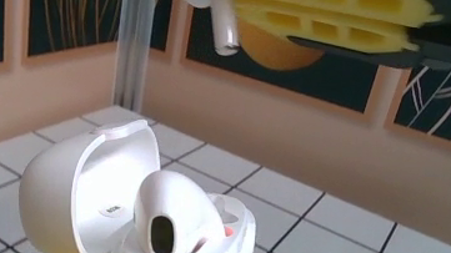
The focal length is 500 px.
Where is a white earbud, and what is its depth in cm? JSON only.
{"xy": [178, 219], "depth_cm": 7.3}
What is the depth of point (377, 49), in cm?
14.5
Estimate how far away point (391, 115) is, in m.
0.69
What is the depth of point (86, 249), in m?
0.08
